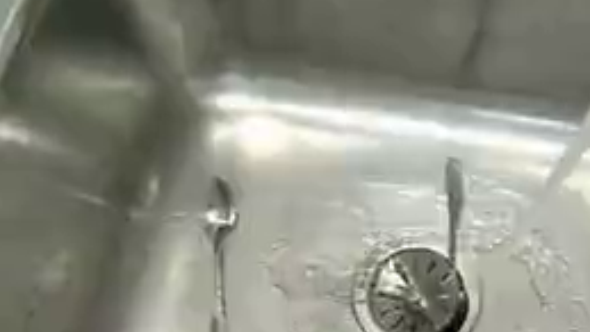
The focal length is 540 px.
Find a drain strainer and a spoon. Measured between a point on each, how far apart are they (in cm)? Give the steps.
Drain strainer: pixel (413, 303), depth ≈ 48.2 cm
Spoon: pixel (222, 214), depth ≈ 49.8 cm
Offset across the image ≈ 19.1 cm
Depth offset = 49.8 − 48.2 = 1.6 cm
Straight-line distance = √(offset across the image² + depth offset²) = √(19.1² + 1.6²) = 19.2 cm
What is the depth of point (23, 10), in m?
0.30
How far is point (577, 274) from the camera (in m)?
0.47
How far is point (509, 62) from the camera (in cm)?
43.9
